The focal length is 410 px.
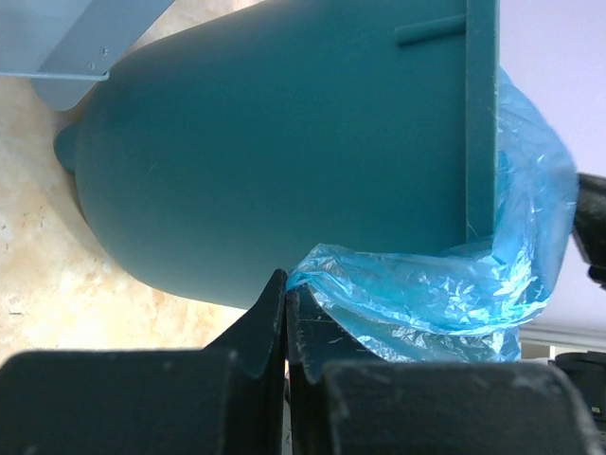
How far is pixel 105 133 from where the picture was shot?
24.8cm

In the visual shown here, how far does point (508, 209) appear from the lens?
0.493 feet

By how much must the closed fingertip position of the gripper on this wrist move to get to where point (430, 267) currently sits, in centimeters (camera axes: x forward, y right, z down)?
(-0.9, 4.8, -0.6)

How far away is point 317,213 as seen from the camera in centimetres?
17.8

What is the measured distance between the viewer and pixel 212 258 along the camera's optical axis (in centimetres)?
22.9

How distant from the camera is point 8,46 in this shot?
22.0cm

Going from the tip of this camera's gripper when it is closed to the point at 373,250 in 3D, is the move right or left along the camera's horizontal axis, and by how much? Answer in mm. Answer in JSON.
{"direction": "right", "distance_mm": 34}

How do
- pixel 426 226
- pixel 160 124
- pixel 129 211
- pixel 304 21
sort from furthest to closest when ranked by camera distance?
1. pixel 129 211
2. pixel 160 124
3. pixel 304 21
4. pixel 426 226

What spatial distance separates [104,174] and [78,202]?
0.216 feet

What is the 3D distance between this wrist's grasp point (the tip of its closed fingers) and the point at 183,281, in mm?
143

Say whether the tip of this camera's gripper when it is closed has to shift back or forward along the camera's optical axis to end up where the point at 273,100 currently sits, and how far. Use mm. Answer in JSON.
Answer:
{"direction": "forward", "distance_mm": 36}

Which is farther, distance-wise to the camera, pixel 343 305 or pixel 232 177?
pixel 232 177

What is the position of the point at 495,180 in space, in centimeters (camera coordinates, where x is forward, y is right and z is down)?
(14.1, 6.5, -1.6)

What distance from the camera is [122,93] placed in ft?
0.814

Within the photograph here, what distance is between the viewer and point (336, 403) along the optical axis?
0.032 m

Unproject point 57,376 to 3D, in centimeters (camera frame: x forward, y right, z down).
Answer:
(3.2, -2.0, 1.2)

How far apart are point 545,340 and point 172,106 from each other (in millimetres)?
912

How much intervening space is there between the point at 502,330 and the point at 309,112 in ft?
0.373

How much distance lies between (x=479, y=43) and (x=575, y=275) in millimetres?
798

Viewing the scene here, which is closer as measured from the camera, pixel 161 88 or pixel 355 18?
pixel 355 18

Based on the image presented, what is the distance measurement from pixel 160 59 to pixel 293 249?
0.148m

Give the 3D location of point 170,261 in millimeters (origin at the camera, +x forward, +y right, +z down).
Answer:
(253, -83, 21)

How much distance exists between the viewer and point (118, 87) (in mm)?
254

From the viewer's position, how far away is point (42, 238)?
0.891ft

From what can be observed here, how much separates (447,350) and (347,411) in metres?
0.129

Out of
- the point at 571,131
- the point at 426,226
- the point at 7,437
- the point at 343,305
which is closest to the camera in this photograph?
the point at 7,437

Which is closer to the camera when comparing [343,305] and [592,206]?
[343,305]
